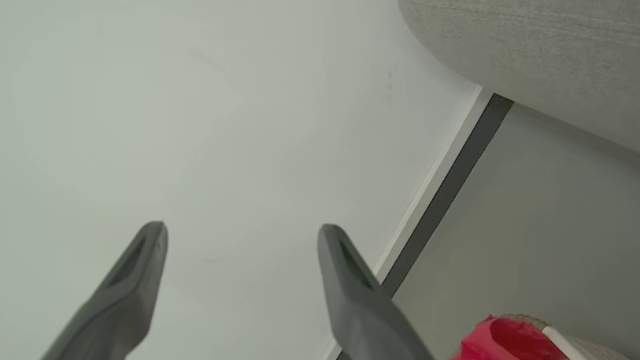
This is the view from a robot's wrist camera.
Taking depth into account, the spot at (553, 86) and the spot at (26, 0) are 54.8 cm apart.
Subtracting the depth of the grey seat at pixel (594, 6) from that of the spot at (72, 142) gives 29.1 cm.
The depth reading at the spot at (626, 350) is 44.8 cm.
